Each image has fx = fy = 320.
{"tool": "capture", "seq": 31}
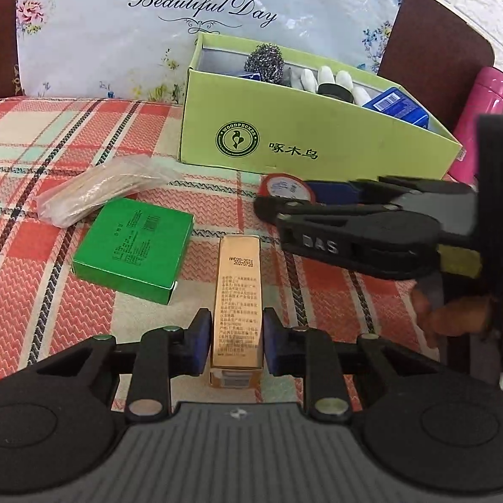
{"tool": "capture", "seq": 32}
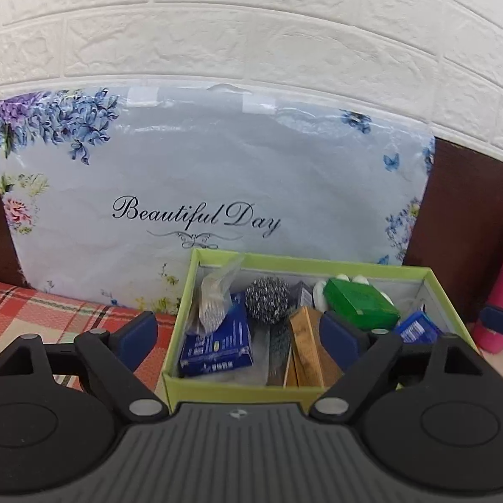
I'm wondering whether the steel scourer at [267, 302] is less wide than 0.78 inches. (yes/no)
no
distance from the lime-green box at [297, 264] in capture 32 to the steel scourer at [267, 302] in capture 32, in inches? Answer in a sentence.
From the lime-green box at [297, 264] in capture 32 to the steel scourer at [267, 302] in capture 32 it is 2.6 inches.
